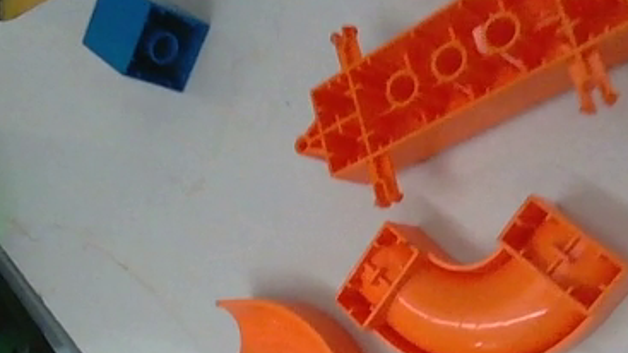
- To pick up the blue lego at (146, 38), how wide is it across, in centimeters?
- 3 centimeters
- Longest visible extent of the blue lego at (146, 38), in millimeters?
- 46 millimeters
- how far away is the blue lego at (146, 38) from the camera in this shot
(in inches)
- 11 inches
